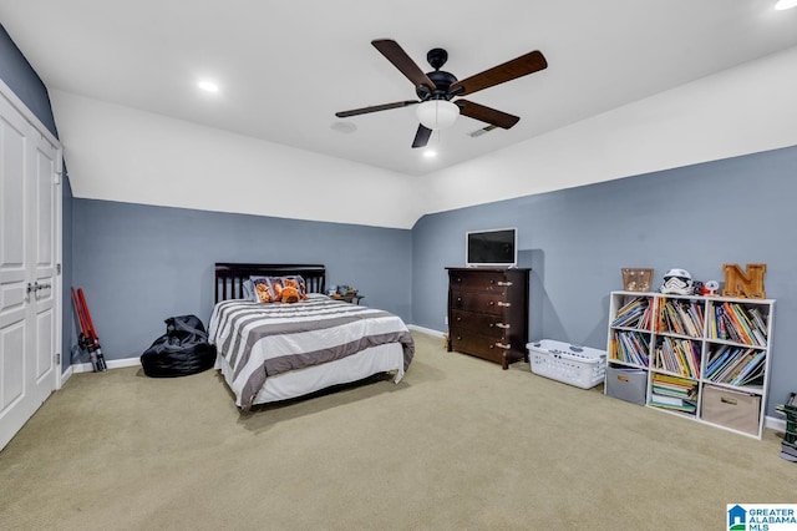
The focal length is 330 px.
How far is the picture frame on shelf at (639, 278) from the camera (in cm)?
331.6
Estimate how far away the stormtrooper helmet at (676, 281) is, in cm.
293.9
